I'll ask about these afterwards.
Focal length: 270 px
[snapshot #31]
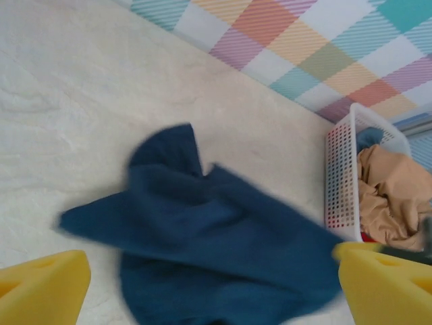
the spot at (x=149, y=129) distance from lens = 0.449m
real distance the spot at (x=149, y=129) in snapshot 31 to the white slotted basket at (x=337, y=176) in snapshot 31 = 0.432m
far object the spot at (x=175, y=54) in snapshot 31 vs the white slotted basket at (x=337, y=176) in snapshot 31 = the white slotted basket at (x=337, y=176) in snapshot 31
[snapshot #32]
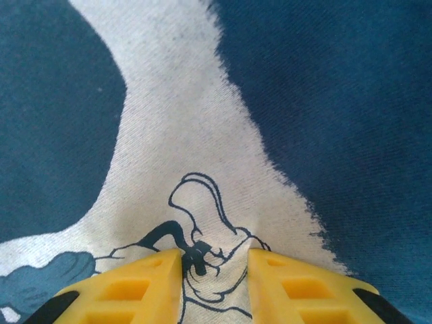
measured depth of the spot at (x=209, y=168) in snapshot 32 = 0.079m
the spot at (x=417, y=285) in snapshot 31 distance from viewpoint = 0.068m
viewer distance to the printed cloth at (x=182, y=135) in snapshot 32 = 0.076m
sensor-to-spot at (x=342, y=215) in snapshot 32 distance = 0.073m
